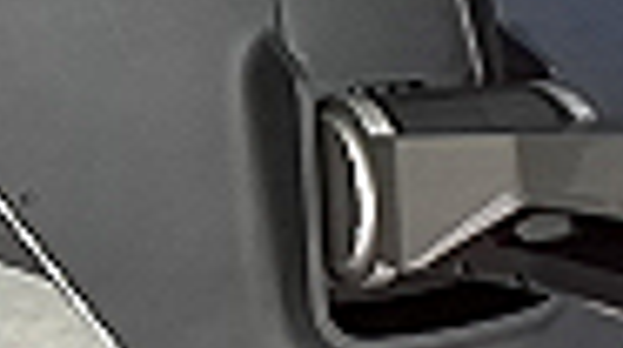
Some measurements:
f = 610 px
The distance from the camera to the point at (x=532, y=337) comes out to 50.4 centimeters.
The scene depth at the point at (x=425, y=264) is 34.1 centimeters.
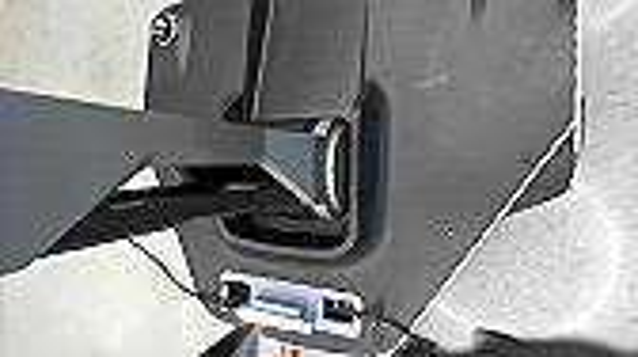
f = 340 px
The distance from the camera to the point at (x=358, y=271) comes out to 41.9 centimeters.
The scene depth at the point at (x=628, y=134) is 55.8 centimeters.
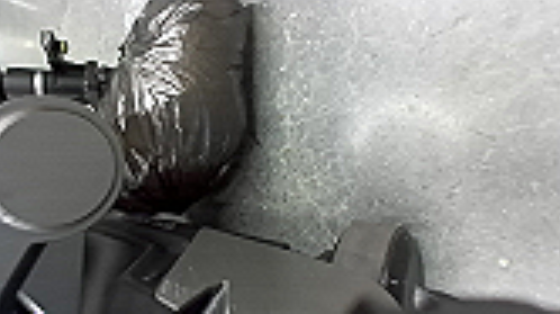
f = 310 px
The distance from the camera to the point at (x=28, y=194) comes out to 24.4 centimeters.
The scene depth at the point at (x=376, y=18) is 38.7 centimeters.
